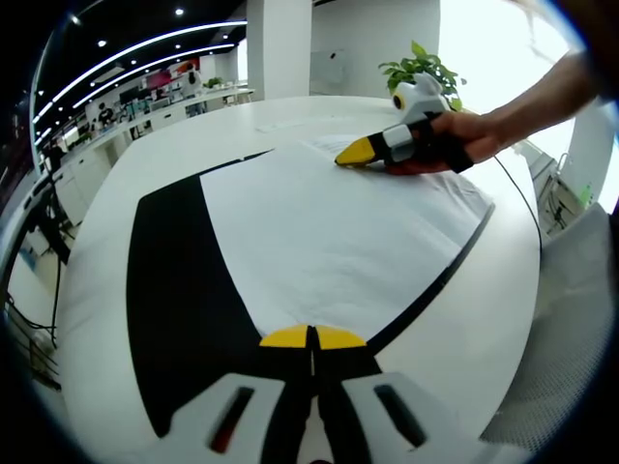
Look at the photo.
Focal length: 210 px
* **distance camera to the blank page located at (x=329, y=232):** 18 cm
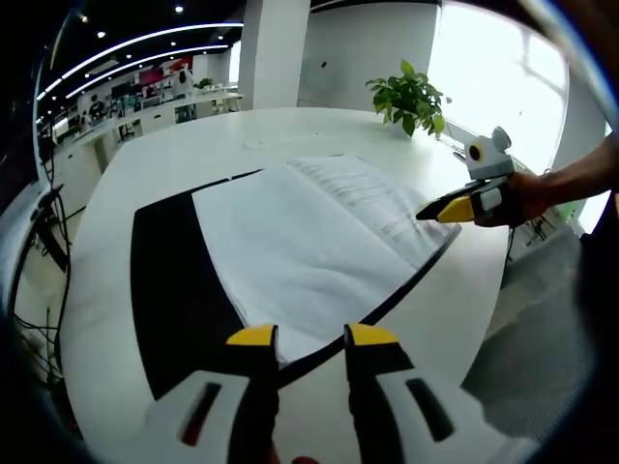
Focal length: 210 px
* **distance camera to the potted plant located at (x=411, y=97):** 66 cm
